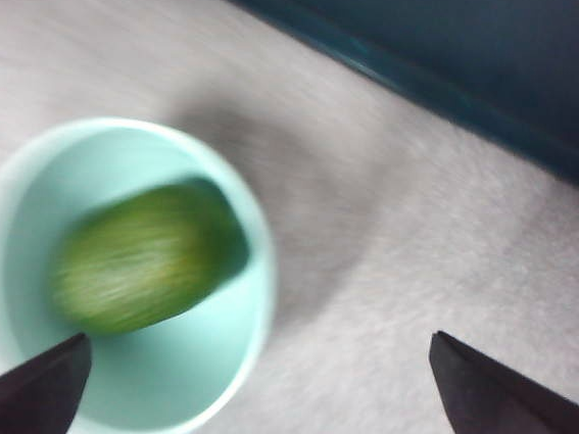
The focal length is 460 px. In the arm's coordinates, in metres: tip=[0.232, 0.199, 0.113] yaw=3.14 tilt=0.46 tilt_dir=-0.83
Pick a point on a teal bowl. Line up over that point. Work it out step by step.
Teal bowl: pixel (162, 378)
Where the gripper would land: (325, 293)
Gap right in the image ≈ -0.064 m
Gap up in the image ≈ -0.036 m
Image right, in the arm's axes = (cos(yaw), sin(yaw)) = (cos(3.14), sin(3.14)) = (-1.000, 0.002)
Image up, in the arm's axes = (-sin(yaw), cos(yaw)) = (-0.002, -1.000)
Move = gap right × image right + gap up × image up = -0.064 × (-1.000, 0.002) + (-0.036) × (-0.002, -1.000) = (0.064, 0.036) m
Goal = tip + move = (0.232, 0.199) + (0.064, 0.036) = (0.296, 0.235) m
Length of the move = √(0.064² + 0.036²) = 0.073 m
Lined up before moving (within 0.02 m)? 0.073 ≥ 0.02, so no
